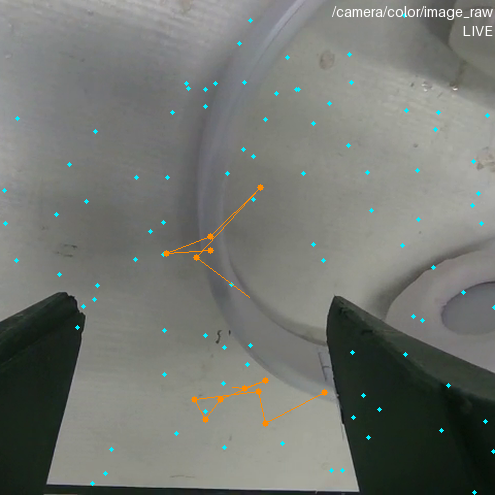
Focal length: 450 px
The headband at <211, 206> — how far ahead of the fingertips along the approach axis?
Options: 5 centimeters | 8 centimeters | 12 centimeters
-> 5 centimeters
